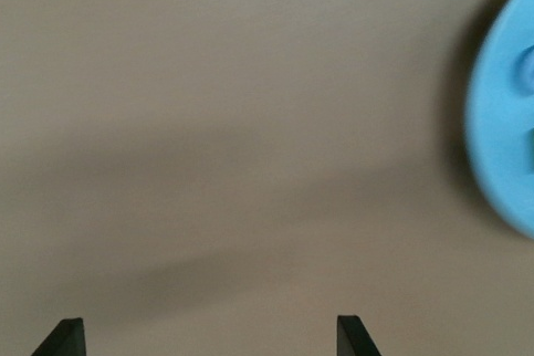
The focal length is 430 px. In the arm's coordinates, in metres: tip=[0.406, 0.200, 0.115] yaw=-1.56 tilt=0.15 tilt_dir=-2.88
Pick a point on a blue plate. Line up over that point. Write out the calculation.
Blue plate: at (527, 111)
Where the gripper would land: (213, 211)
Gap right in the picture ≈ 0.204 m
Gap up in the picture ≈ 0.064 m
Picture right, in the arm's axes = (cos(yaw), sin(yaw)) = (cos(-1.56), sin(-1.56)) = (0.011, -1.000)
Picture up, in the arm's axes = (-sin(yaw), cos(yaw)) = (1.000, 0.011)
Move = gap right · picture right + gap up · picture up = 0.204 · (0.011, -1.000) + 0.064 · (1.000, 0.011) = (0.066, -0.203) m
Goal = tip + move = (0.406, 0.200) + (0.066, -0.203) = (0.472, -0.003) m
Distance to move = √(0.066² + (-0.203)²) = 0.213 m
Lined up already (within 0.02 m)? 0.213 ≥ 0.02, so no
